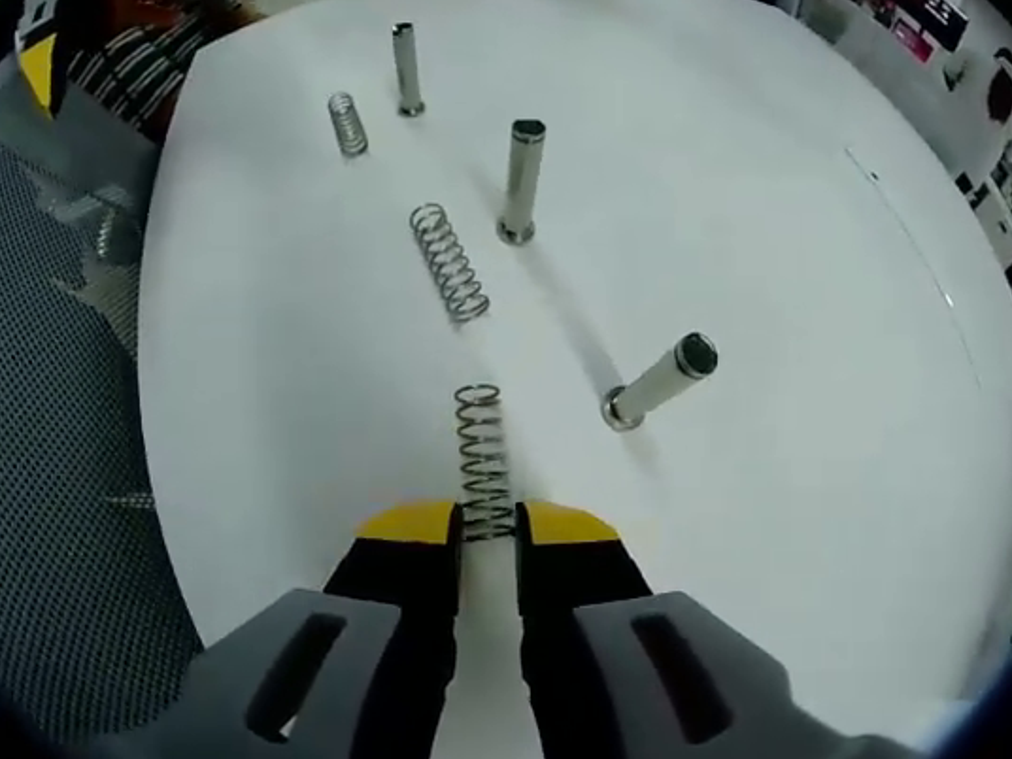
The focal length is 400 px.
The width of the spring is 1.6cm.
